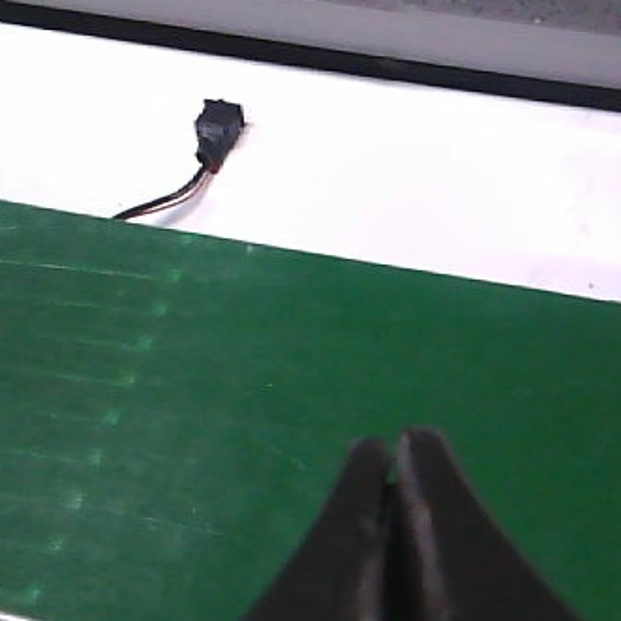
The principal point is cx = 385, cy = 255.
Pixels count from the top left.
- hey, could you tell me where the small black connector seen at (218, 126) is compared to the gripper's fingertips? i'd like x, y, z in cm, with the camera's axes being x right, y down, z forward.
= (-8.8, -9.8, 35.3)
